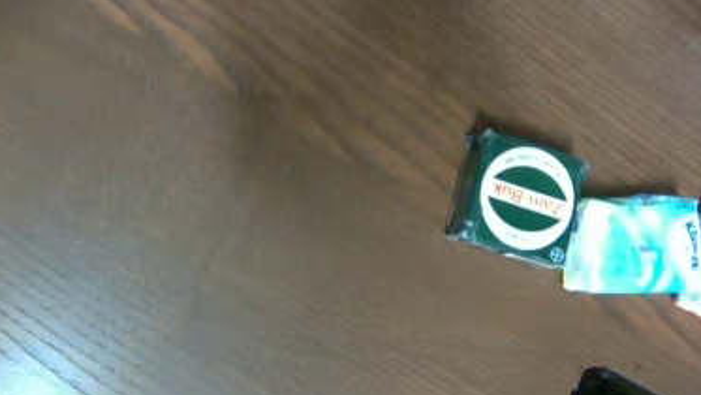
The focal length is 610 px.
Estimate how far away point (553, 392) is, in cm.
35.2
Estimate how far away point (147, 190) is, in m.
0.327
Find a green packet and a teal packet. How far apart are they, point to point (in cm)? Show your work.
Green packet: pixel (517, 190), depth ≈ 33.0 cm
Teal packet: pixel (634, 254), depth ≈ 33.2 cm
Difference across the image ≈ 7.4 cm
Depth difference = 33.2 − 33.0 = 0.2 cm
Distance = √(difference across the image² + depth difference²) = √(7.4² + 0.2²) = 7.4 cm
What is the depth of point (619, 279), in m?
0.330
